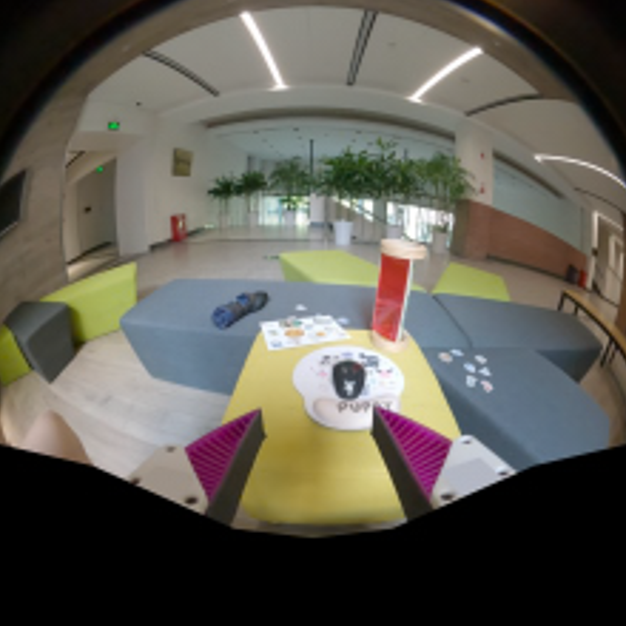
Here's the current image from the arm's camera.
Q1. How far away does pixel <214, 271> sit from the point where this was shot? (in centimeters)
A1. The depth is 274.4 cm.

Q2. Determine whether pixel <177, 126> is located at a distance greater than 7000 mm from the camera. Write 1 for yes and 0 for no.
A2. 0

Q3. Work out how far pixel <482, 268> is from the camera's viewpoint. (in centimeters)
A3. Somewhere near 342.6 cm.

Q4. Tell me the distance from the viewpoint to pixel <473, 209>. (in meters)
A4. Depth: 3.701 m.

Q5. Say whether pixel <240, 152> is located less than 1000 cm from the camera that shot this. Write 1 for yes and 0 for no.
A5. 1

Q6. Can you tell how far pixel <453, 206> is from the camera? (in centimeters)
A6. Around 415.6 cm.

